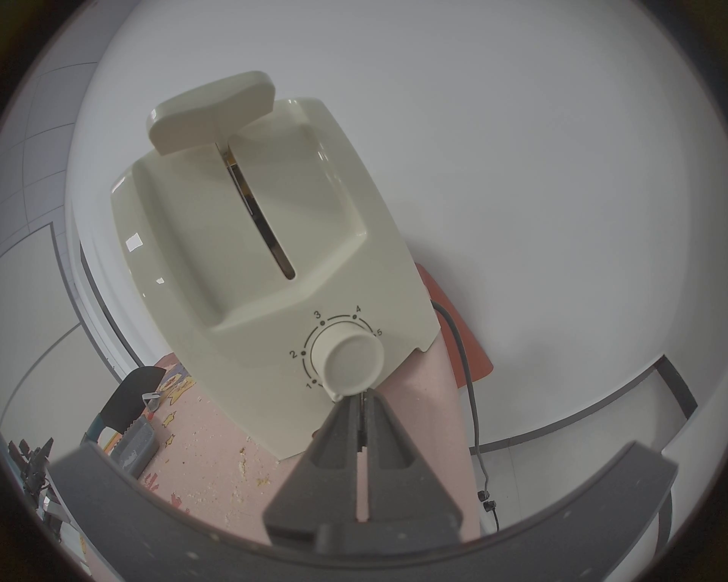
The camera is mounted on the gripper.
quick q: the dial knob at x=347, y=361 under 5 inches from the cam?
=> yes
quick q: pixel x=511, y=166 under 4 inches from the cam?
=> no
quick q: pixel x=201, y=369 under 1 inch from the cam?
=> no
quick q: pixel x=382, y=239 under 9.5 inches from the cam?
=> yes
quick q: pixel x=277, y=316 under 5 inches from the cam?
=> yes
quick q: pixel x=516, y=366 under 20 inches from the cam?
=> yes
